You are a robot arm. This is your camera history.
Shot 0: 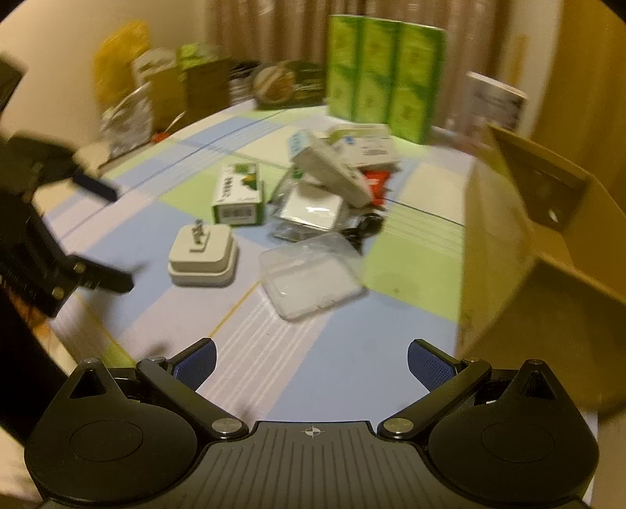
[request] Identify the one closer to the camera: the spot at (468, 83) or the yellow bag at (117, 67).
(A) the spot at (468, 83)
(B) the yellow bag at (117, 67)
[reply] A
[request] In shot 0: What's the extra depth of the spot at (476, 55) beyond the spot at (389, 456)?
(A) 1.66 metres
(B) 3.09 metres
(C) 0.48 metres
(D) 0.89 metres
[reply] D
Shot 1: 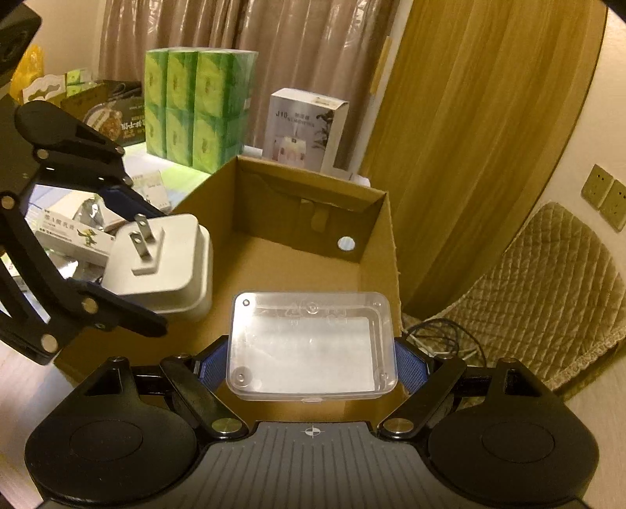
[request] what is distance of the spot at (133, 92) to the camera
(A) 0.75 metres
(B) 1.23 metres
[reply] B
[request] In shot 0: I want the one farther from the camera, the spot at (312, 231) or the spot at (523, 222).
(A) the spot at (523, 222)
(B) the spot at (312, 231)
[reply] B
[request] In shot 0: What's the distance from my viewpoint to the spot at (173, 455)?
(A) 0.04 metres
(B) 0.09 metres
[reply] A
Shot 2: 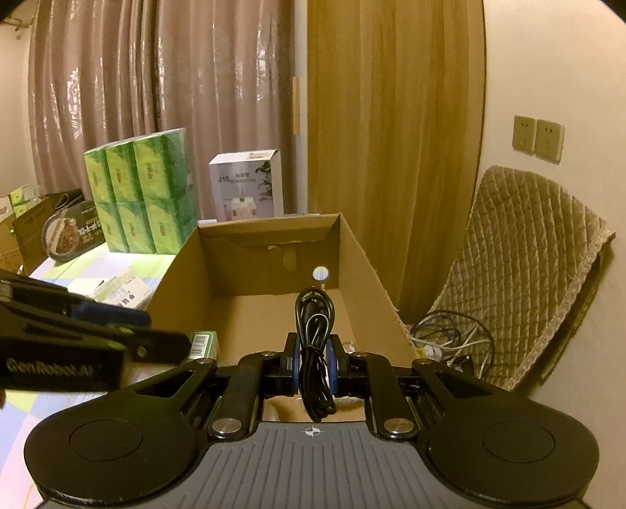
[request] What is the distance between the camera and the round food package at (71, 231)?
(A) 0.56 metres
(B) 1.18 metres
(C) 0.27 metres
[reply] A
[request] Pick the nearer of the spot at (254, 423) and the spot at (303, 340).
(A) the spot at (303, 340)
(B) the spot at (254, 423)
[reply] B
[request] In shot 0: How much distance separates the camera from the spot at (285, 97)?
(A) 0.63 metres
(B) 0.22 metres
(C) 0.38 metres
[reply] A
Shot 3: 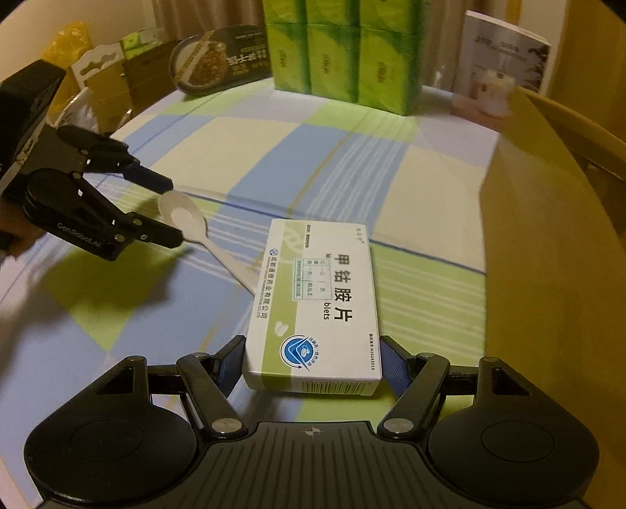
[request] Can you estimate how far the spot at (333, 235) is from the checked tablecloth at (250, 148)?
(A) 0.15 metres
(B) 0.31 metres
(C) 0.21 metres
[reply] C
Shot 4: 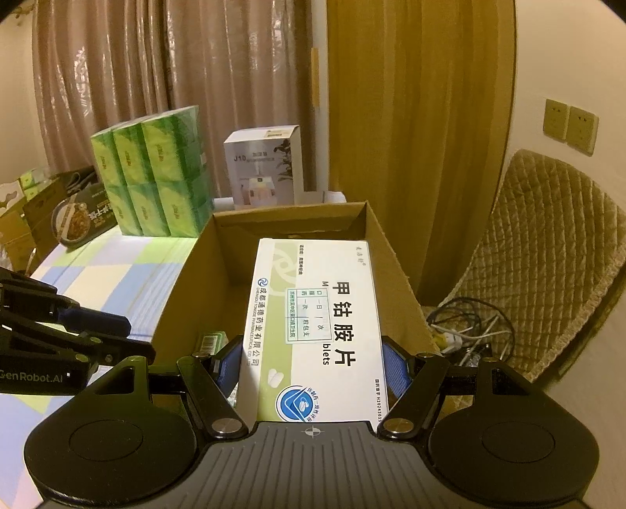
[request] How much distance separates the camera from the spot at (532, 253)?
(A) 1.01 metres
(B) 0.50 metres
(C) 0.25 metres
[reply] B
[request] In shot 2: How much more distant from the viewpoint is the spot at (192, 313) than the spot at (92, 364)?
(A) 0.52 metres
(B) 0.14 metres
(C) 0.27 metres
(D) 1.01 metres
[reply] C
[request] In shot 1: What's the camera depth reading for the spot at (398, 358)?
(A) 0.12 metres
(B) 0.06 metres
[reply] A
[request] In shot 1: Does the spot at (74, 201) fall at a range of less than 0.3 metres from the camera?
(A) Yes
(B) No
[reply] B
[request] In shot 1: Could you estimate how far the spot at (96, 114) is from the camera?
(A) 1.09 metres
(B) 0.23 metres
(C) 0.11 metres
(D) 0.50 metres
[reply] D
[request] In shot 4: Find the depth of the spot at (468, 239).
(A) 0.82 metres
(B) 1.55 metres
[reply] A
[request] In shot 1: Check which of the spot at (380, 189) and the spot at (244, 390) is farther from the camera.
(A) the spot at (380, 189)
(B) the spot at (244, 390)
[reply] A
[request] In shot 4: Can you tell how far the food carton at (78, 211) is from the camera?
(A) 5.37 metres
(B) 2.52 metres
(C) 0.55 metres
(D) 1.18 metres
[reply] C
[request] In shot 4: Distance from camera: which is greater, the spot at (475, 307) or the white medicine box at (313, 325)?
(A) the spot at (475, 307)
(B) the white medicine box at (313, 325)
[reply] A
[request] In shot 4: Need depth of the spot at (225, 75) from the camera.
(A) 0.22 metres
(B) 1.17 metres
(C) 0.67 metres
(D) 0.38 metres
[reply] B
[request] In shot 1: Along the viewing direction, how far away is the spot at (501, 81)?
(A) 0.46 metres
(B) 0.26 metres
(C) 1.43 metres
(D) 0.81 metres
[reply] A
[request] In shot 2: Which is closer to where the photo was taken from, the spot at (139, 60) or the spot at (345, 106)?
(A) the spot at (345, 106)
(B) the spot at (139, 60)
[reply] A
